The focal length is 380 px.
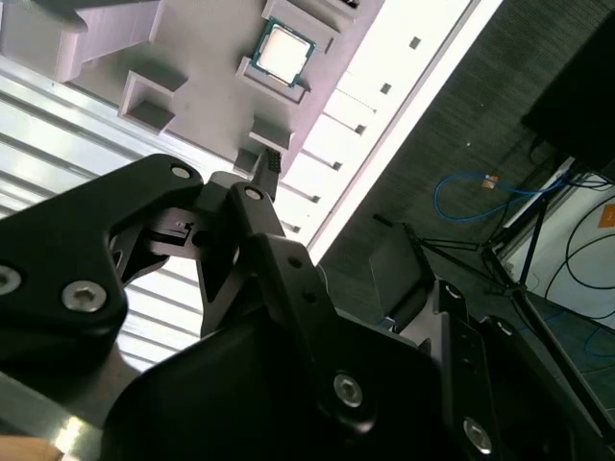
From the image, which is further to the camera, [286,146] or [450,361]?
[286,146]

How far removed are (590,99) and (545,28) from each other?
0.788 feet

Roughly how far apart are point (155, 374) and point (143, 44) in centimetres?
30.5

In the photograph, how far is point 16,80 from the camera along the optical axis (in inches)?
12.39

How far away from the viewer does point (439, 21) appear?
0.953 feet

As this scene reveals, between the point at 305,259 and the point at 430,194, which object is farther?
the point at 430,194

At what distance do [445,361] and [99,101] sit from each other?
1.136 ft

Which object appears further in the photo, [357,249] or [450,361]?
[357,249]

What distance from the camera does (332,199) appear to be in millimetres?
376

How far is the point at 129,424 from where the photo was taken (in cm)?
5.3

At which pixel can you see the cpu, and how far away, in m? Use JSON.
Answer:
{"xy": [282, 52], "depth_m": 0.284}

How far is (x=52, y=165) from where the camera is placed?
0.36 m

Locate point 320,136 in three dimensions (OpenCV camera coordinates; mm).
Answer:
(12, -82, 341)

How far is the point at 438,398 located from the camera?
0.08 m

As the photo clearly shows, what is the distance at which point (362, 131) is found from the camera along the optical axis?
1.113ft

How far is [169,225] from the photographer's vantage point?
0.10m

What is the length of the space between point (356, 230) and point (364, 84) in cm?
113.3

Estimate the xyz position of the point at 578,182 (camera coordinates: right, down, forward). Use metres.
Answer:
(0.807, -0.135, 1.118)
